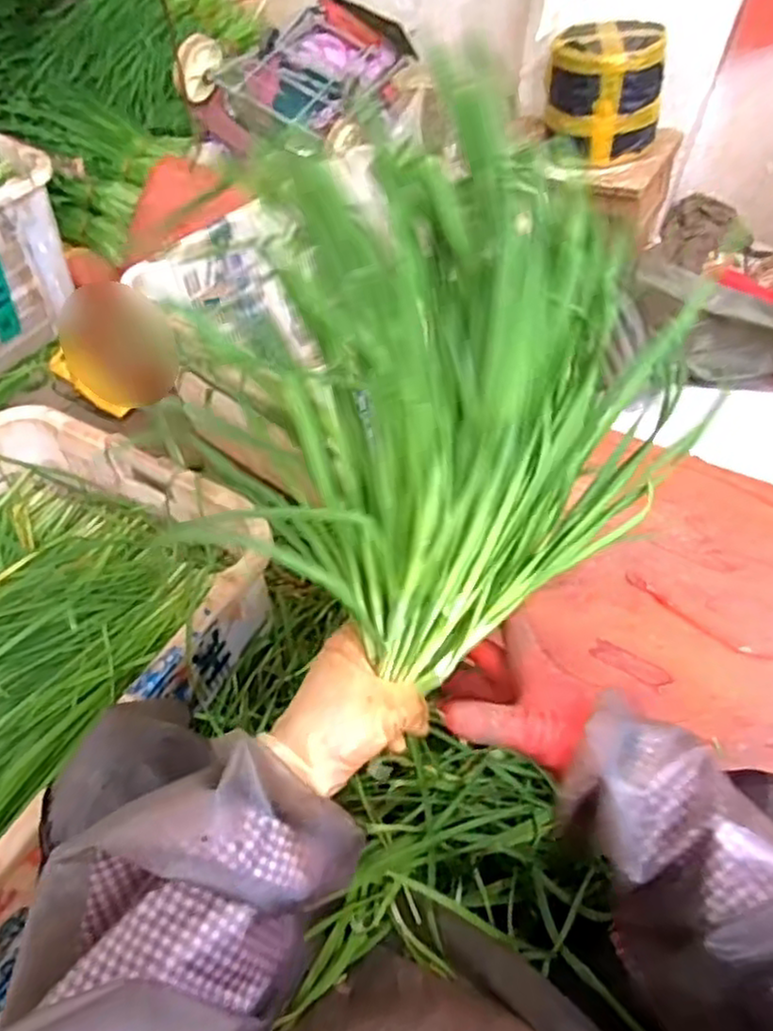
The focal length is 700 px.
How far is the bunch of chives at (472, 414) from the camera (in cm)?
49.0
